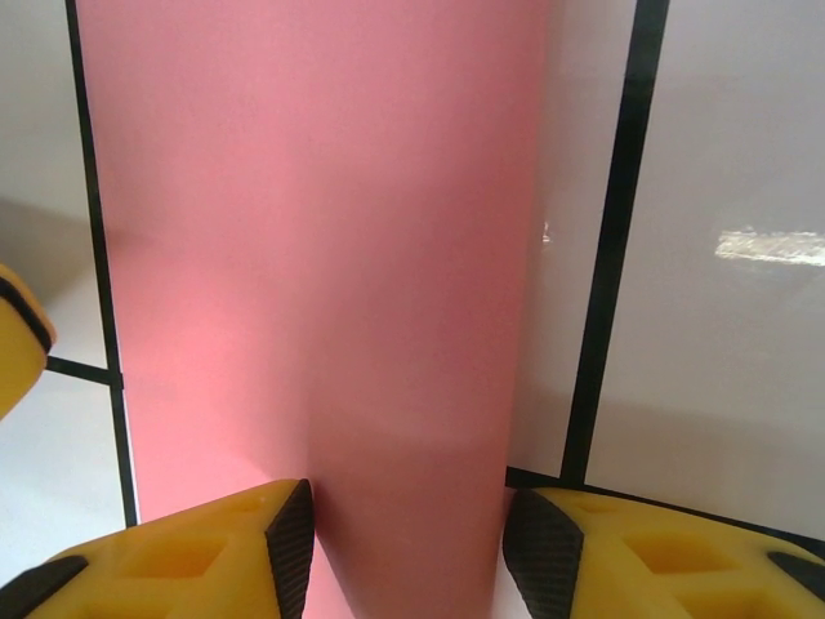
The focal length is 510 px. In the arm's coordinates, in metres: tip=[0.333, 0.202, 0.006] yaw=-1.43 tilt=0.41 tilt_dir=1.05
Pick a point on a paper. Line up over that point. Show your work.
Paper: pixel (324, 259)
Going straight down, the gripper lands at: (423, 502)
Gap right in the image ≈ -0.014 m
Gap up in the image ≈ 0.044 m
Image right, in the arm's axes = (cos(yaw), sin(yaw)) = (cos(-1.43), sin(-1.43)) = (0.140, -0.990)
Image up, in the arm's axes = (-sin(yaw), cos(yaw)) = (0.990, 0.140)
Move = gap right * image right + gap up * image up = -0.014 * (0.140, -0.990) + 0.044 * (0.990, 0.140) = (0.042, 0.020) m
Goal = tip + move = (0.333, 0.202) + (0.042, 0.020) = (0.375, 0.222) m
Length of the move = sqrt(0.042^2 + 0.020^2) = 0.047 m
Lined up already (within 0.02 m)? 0.047 >= 0.02, so no
